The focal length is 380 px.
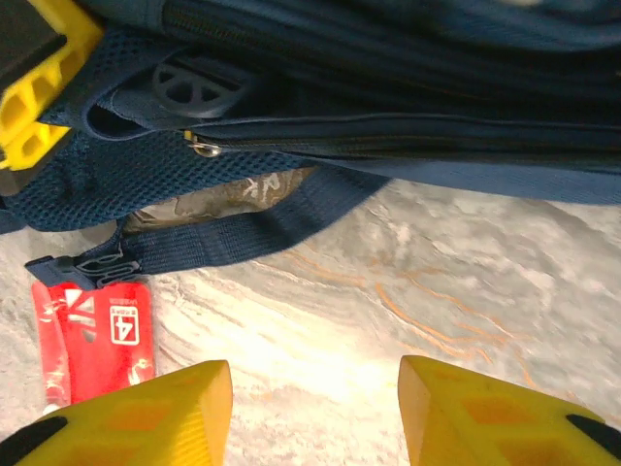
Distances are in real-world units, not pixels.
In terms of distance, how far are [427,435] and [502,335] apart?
0.370 feet

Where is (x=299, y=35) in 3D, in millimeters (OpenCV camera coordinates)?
(-4, -59, 112)

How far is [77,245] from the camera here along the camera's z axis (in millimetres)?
229

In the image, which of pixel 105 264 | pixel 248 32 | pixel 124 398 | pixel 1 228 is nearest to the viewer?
pixel 124 398

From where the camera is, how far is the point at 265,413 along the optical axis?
205mm

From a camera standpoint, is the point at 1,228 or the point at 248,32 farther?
the point at 1,228

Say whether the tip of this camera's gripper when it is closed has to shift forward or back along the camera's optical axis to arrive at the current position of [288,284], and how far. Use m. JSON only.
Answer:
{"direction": "forward", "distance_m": 0.100}

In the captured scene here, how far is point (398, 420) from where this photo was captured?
0.185m

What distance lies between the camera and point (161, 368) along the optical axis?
221mm

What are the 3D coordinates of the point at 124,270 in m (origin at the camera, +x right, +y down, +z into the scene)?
(-0.101, 0.020, 0.203)

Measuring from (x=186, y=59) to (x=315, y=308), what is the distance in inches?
4.88

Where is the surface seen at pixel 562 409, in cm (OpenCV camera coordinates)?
(4.3, 3.0, 6.5)

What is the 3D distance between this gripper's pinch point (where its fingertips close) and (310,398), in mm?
115

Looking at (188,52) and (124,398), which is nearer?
(124,398)

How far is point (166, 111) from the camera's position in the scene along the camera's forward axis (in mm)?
117

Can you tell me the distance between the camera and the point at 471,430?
6.0cm

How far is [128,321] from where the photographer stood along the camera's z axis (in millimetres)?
216

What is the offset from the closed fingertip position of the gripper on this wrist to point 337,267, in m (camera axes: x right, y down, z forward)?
(0.011, -0.019, 0.092)

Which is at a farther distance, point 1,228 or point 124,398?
point 1,228

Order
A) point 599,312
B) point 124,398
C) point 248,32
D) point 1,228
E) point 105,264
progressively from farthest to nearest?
point 1,228 → point 105,264 → point 599,312 → point 248,32 → point 124,398

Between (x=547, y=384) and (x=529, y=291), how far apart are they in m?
0.042

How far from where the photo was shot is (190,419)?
0.219 feet

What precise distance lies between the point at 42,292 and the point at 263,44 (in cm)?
21.4

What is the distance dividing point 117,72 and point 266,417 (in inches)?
7.01

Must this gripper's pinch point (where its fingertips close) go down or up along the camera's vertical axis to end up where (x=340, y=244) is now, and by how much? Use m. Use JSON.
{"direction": "up", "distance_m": 0.030}

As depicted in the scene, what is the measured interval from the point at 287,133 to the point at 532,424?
9.6cm

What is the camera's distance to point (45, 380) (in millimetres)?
236
